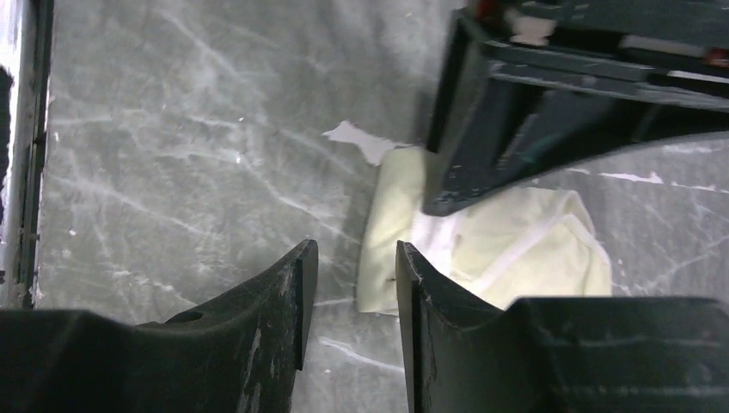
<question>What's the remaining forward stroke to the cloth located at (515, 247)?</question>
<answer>1.6 in.</answer>
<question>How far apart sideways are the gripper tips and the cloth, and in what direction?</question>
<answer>Right: 3.5 in.</answer>
